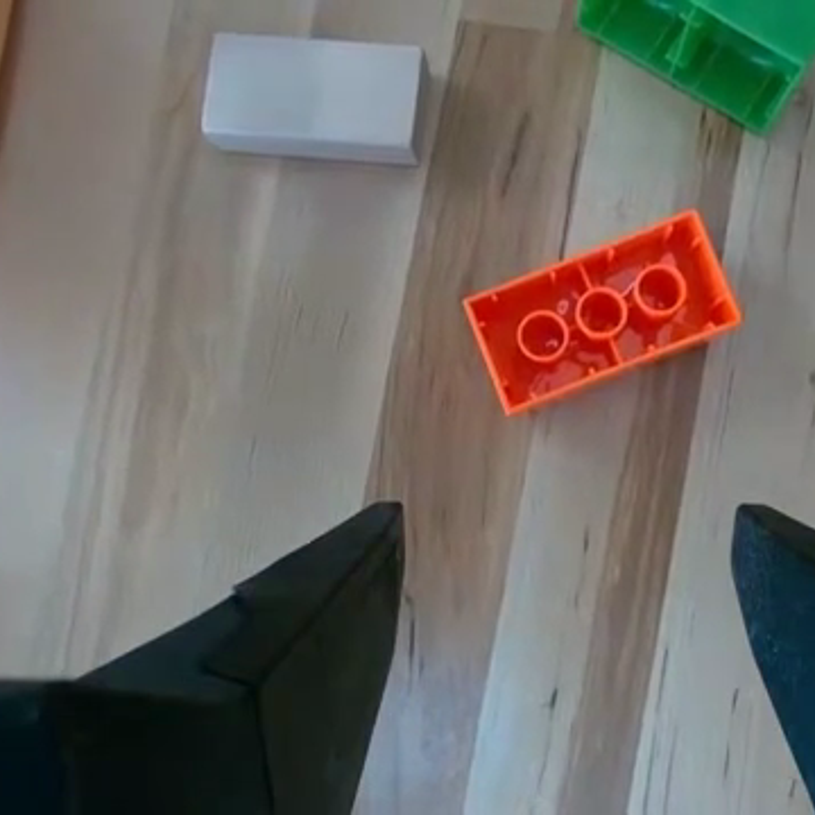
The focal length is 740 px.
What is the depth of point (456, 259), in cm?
21.1
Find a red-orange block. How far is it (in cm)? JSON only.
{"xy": [632, 302], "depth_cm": 18.9}
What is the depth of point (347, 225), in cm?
21.3
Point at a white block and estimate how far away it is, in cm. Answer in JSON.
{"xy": [311, 98], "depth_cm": 20.2}
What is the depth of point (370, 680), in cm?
8.7
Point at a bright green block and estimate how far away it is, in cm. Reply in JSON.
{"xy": [693, 46], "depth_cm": 20.0}
